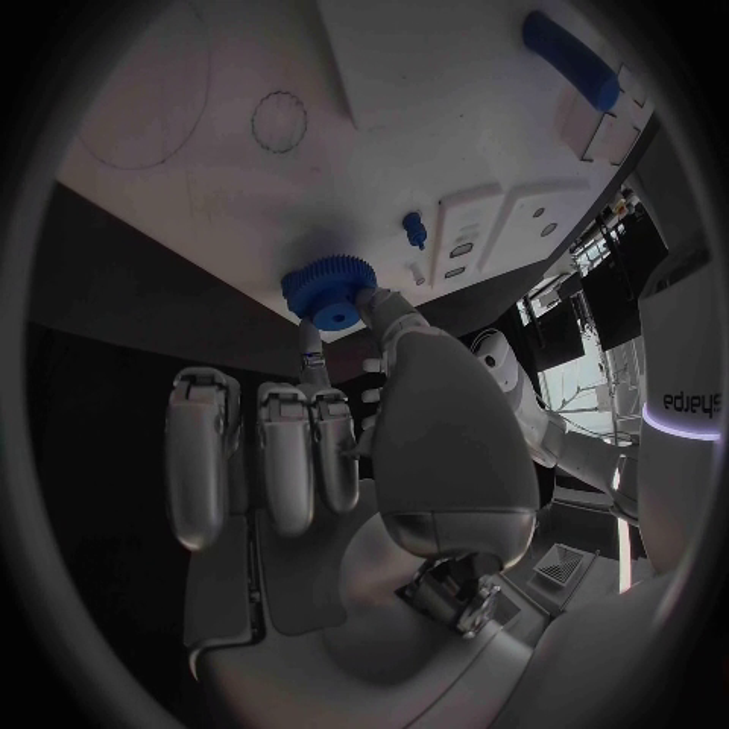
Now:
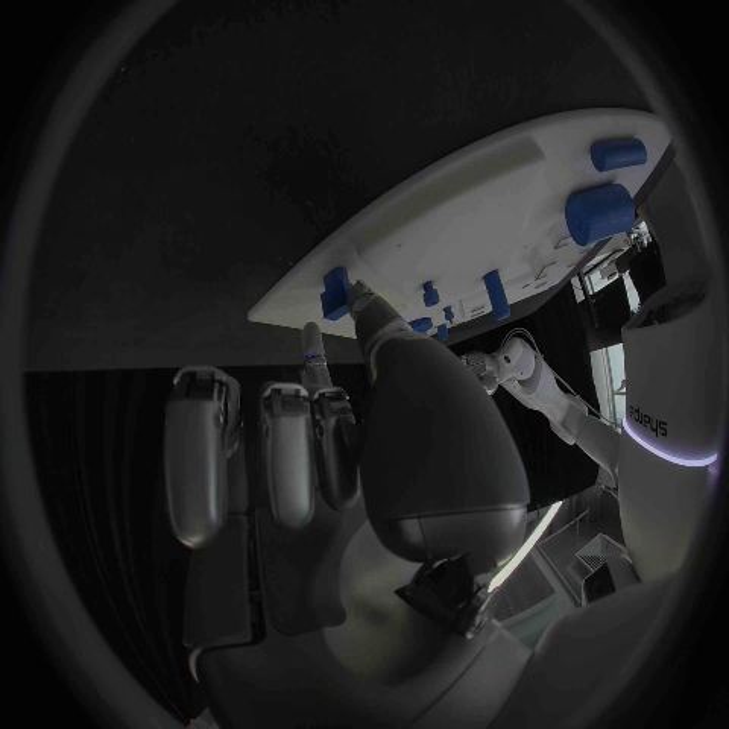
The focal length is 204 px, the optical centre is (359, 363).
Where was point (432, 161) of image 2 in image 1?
out of view
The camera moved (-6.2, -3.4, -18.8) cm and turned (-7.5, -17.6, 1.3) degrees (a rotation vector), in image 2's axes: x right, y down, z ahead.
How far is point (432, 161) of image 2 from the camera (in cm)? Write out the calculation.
In image 1: out of view, so can't triangulate
Estimated depth ≈ 8.1 cm
